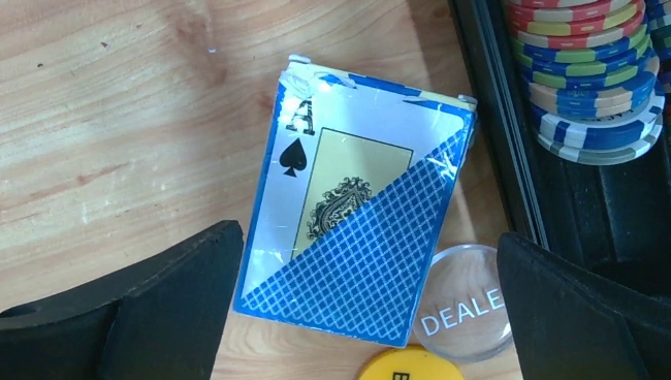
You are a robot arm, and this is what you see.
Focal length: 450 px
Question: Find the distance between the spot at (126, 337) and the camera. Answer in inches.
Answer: Approximately 3.3 inches.

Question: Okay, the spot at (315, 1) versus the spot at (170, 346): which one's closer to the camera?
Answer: The spot at (170, 346).

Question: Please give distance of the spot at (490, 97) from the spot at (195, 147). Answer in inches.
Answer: Approximately 4.2 inches.

